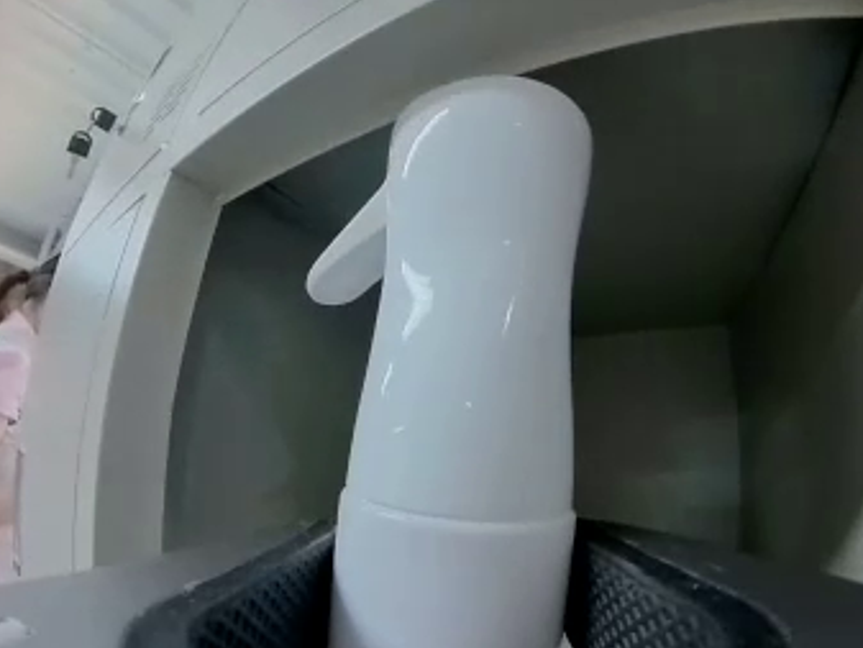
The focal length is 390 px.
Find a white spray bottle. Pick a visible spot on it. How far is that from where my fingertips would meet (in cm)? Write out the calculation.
Where the fingertips would meet: pixel (426, 508), depth ≈ 10.7 cm
White spray bottle: pixel (457, 436), depth ≈ 7.2 cm
Forward = object depth - fingertip depth = 7.2 - 10.7 = -3.5 cm
Right of the fingertips ≈ 0.8 cm
Down from the fingertips ≈ -3.2 cm
Distance = √(forward² + right² + down²) = √((-3.5)² + 0.8² + (-3.2)²) = 4.8 cm
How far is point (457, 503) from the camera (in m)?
0.070
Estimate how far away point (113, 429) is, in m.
0.112
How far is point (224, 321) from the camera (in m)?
0.185
